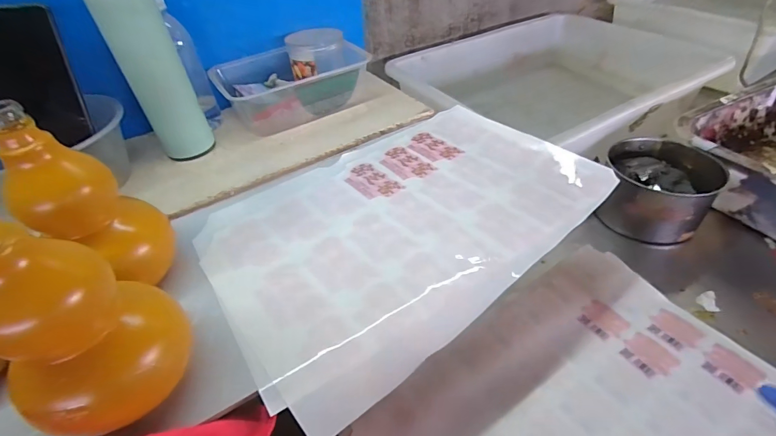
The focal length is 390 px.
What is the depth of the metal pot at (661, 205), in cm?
54.0
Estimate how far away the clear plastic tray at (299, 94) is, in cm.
57.2
